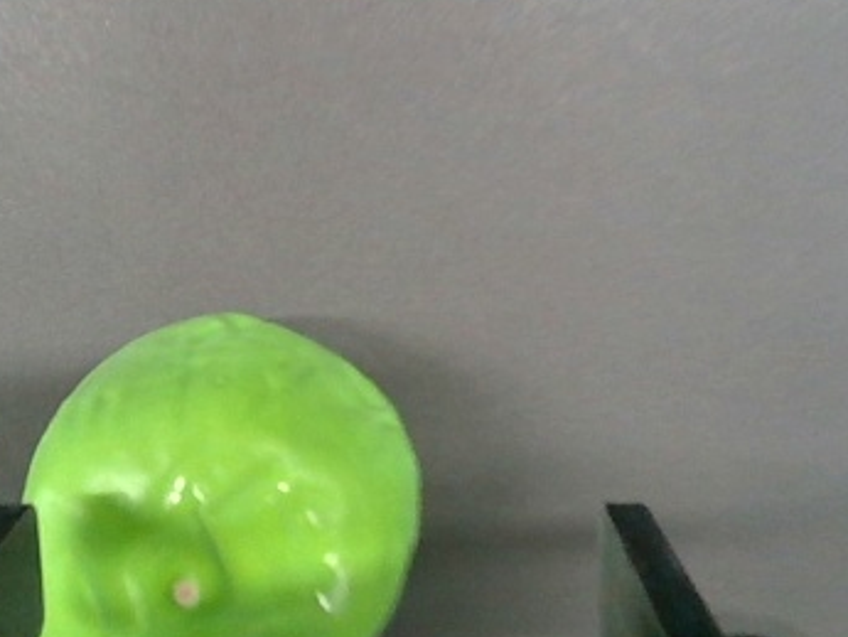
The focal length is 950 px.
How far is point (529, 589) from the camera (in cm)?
21.7
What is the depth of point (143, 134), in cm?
21.7
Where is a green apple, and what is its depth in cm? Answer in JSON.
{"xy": [222, 493], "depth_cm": 15.0}
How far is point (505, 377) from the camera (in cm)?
21.6
